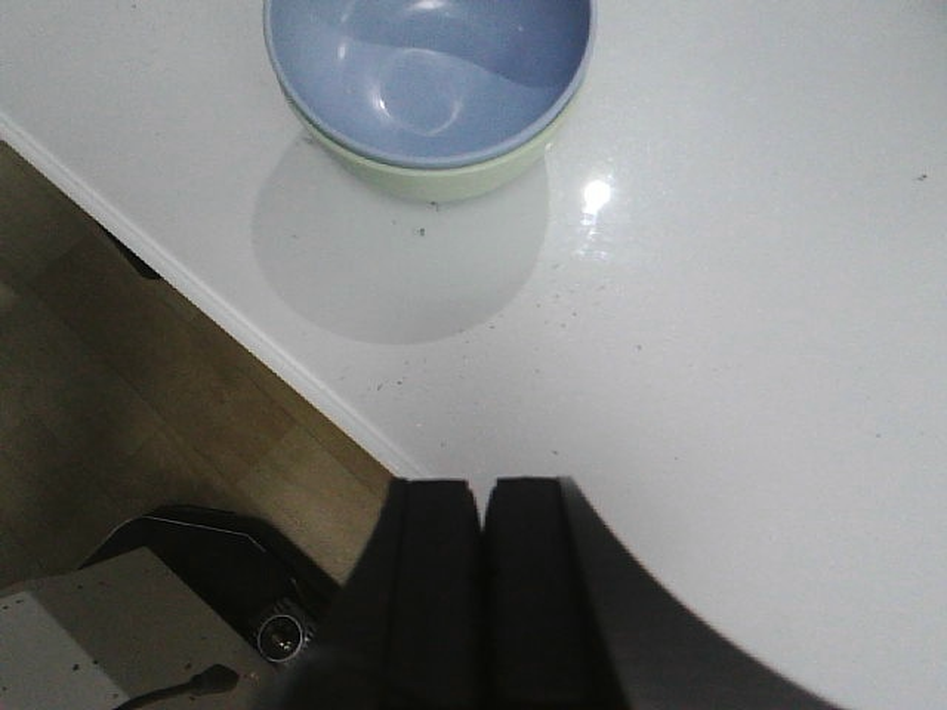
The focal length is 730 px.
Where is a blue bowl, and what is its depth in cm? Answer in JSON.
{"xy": [412, 82], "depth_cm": 35.3}
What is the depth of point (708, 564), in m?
0.292
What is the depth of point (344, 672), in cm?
7.4
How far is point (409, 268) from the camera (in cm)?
33.8
